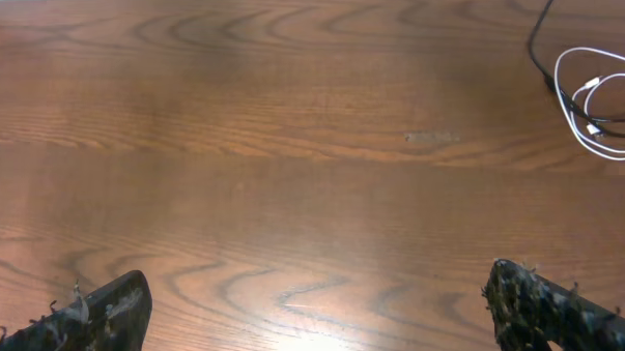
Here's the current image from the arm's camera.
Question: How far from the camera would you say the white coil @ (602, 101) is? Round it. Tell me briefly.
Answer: Around 49 centimeters.

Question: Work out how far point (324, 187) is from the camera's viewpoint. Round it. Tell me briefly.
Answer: Point (324, 187) sits about 54 centimeters away.

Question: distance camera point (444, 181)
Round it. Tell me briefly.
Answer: About 50 centimeters from the camera.

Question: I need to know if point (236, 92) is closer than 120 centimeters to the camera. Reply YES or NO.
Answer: YES

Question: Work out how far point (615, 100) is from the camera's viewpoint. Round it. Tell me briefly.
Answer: 49 centimeters, roughly.

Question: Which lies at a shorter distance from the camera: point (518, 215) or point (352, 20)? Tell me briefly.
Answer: Point (518, 215) is the nearer one.

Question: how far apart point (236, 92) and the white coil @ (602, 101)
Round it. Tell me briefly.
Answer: ~57 centimeters

